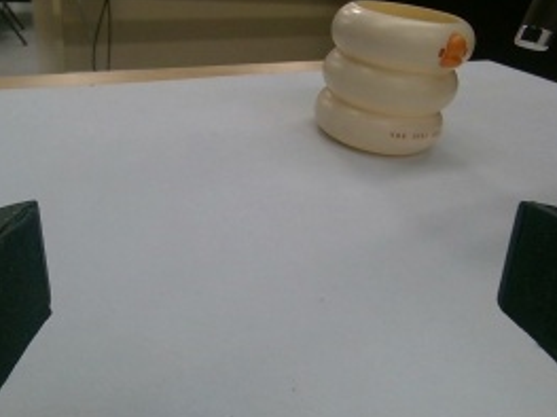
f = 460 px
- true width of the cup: 9.7cm
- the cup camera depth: 32.3cm
